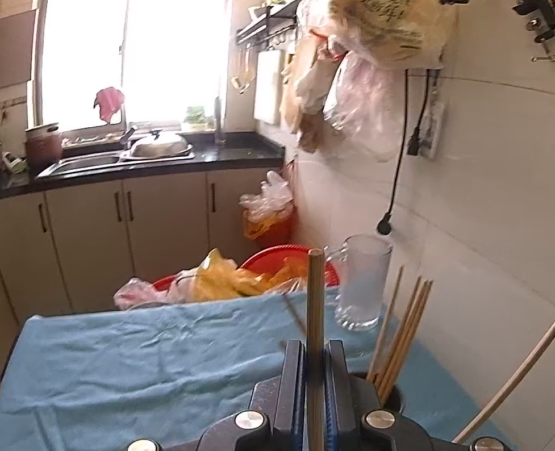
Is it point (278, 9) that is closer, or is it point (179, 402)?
point (179, 402)

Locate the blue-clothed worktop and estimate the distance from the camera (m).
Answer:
[119,382], 0.435 m

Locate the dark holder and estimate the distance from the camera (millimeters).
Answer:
(389,393), 332 millimeters

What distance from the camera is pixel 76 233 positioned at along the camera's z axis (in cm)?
137.6

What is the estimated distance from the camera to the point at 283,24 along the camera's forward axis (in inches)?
53.09

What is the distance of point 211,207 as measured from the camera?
1.531 metres

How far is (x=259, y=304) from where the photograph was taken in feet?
2.106

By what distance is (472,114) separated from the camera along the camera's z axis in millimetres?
531

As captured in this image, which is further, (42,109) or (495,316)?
(42,109)

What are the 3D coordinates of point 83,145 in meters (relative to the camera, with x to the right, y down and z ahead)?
(-1.097, -0.472, 1.723)

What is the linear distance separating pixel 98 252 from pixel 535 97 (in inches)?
63.49

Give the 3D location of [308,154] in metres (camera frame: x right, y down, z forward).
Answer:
(0.112, -0.265, 1.274)

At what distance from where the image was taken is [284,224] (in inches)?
56.01

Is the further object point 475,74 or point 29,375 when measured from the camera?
point 475,74

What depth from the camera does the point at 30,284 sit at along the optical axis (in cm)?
136.9

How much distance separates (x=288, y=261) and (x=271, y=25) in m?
0.998

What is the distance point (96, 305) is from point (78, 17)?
5.335 feet

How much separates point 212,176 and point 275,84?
0.507 m

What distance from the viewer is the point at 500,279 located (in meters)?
0.498
